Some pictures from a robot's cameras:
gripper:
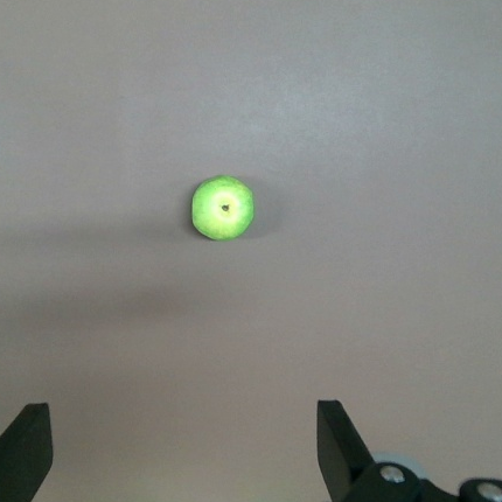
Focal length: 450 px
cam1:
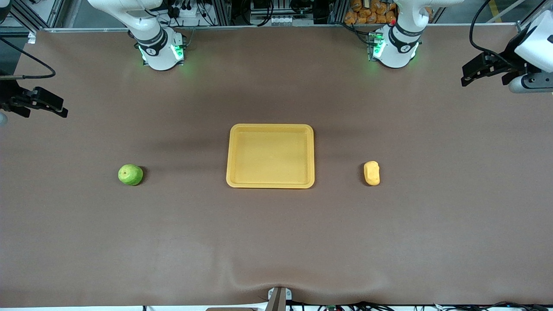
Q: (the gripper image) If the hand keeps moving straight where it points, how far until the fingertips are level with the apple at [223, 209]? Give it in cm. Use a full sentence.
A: The approach-axis offset between the TCP and the apple at [223, 209] is 37.0 centimetres.
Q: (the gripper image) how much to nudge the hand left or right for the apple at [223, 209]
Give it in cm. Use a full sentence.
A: The TCP must translate sideways to align with the apple at [223, 209], by 2.5 centimetres right.
